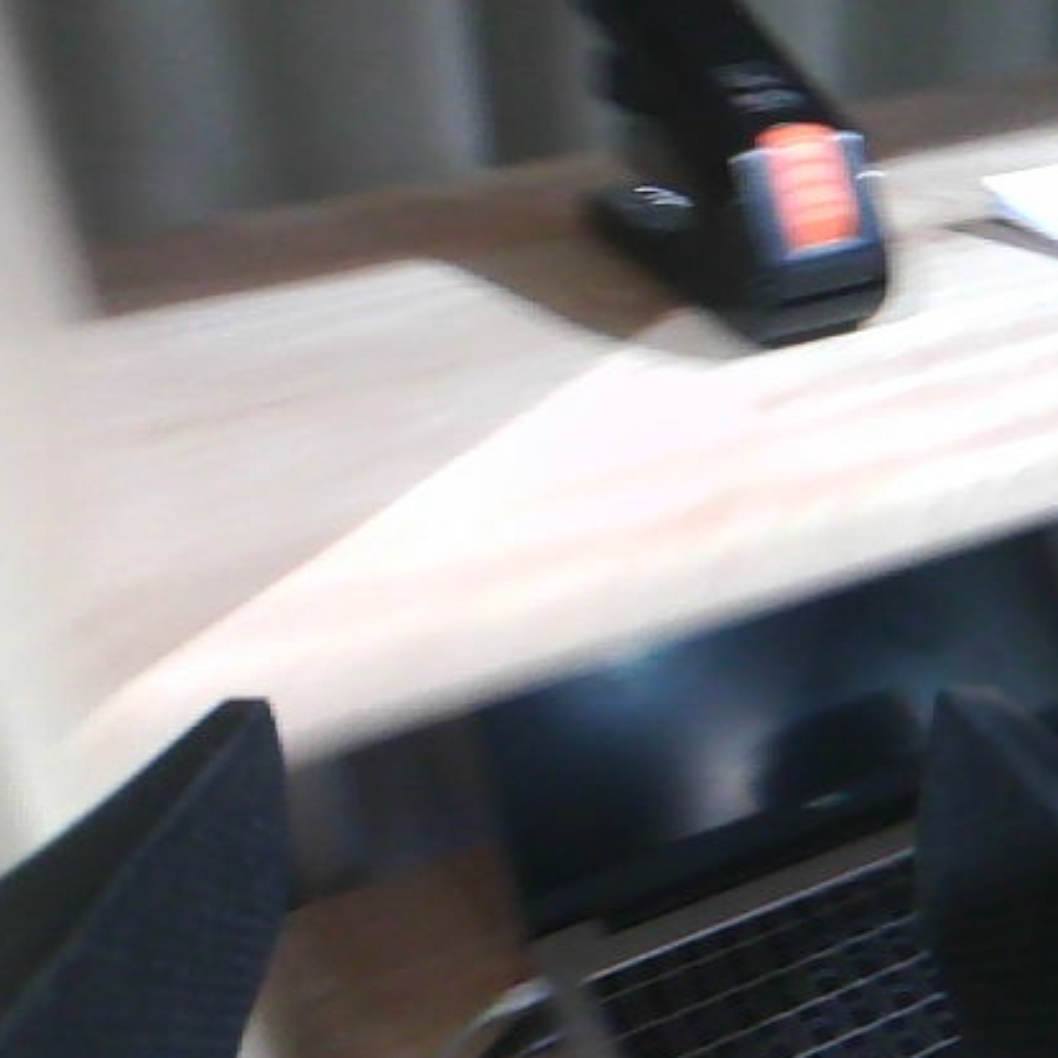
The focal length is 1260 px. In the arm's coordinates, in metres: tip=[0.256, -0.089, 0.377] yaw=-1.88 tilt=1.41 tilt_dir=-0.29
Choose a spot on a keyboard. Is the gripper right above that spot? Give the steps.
Keyboard: pixel (799, 1018)
Spot straight below the gripper: (644, 1054)
Gap right in the picture ≈ 0.046 m
Gap up in the picture ≈ 0.233 m
Picture right, in the arm's axes = (cos(yaw), sin(yaw)) = (cos(-1.88), sin(-1.88)) = (-0.304, -0.953)
Picture up, in the arm's axes = (-sin(yaw), cos(yaw)) = (0.953, -0.304)
Move = gap right × picture right + gap up × picture up = 0.046 × (-0.304, -0.953) + 0.233 × (0.953, -0.304) = (0.208, -0.115) m
New position = tip + move = (0.256, -0.089) + (0.208, -0.115) = (0.464, -0.204) m
Distance to move = √(0.208² + (-0.115)²) = 0.238 m
Lined up (within 0.02 m)? 0.238 ≥ 0.02, so no
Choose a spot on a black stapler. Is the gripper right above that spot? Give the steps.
Black stapler: pixel (753, 215)
Spot straight below the gripper: (644, 1054)
Gap right in the picture ≈ 0.037 m
Gap up in the picture ≈ 0.200 m
Picture right, in the arm's axes = (cos(yaw), sin(yaw)) = (cos(-1.88), sin(-1.88)) = (-0.304, -0.953)
Picture up, in the arm's axes = (-sin(yaw), cos(yaw)) = (0.953, -0.304)
Move = gap right × picture right + gap up × picture up = 0.037 × (-0.304, -0.953) + 0.200 × (0.953, -0.304) = (0.179, -0.096) m
New position = tip + move = (0.256, -0.089) + (0.179, -0.096) = (0.435, -0.185) m
Distance to move = √(0.179² + (-0.096)²) = 0.203 m
Lined up (within 0.02 m)? 0.203 ≥ 0.02, so no
